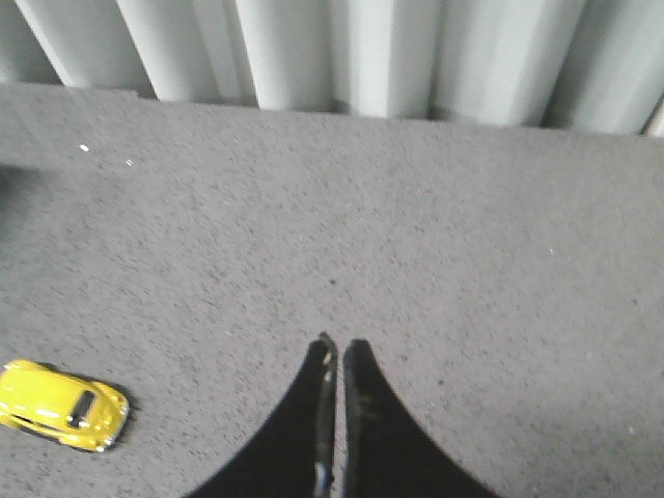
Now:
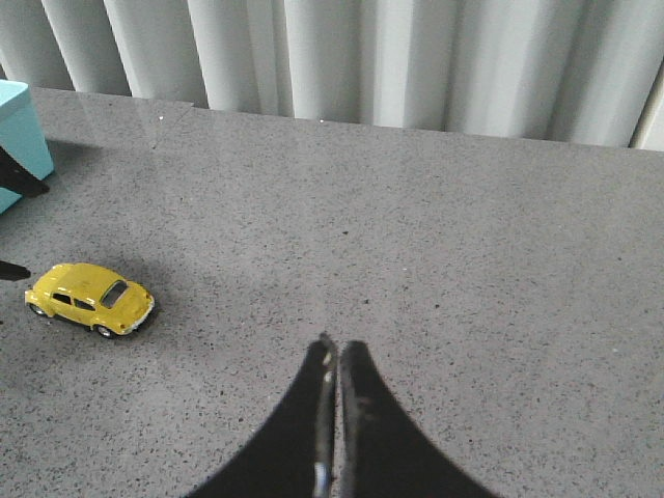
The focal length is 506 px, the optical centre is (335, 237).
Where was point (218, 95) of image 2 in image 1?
[165, 84]
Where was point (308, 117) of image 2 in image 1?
[276, 107]
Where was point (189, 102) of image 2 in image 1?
[132, 90]
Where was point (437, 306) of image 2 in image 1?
[439, 379]
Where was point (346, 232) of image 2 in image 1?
[332, 280]
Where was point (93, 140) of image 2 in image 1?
[26, 159]
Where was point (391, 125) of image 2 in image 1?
[373, 114]
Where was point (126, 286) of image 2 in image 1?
[94, 396]
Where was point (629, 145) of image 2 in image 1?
[642, 132]
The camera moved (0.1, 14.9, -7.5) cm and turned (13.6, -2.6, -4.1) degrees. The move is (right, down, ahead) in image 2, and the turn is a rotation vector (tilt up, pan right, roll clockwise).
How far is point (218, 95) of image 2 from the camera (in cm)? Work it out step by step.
Match in image 1: (165, 84)
Lens distortion: small
With the camera's turn undone = (165, 84) rotated by (-13.6, 2.6, 4.1) degrees = (204, 199)
Disparity in y = 199 − 95 = 104 px
Pixels from centre = 199 − 237 = -38 px
Depth = (focal length × move down − pixels from centre × move ahead) / disparity = (506 × 14.9 − (-38) × (-7.5)) / 104 = (7539.4 − 285) / 104 = 7254.4 / 104 = 69.8 cm
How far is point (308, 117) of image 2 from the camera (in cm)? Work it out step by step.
Match in image 1: (276, 107)
Lens distortion: small
With the camera's turn undone = (276, 107) rotated by (-13.6, 2.6, 4.1) degrees = (306, 227)
Disparity in y = 227 − 117 = 110 px
Pixels from centre = 227 − 237 = -10 px
Depth = (focal length × move down − pixels from centre × move ahead) / disparity = (506 × 14.9 − (-10) × (-7.5)) / 110 = (7539.4 − 75) / 110 = 7464.4 / 110 = 67.9 cm
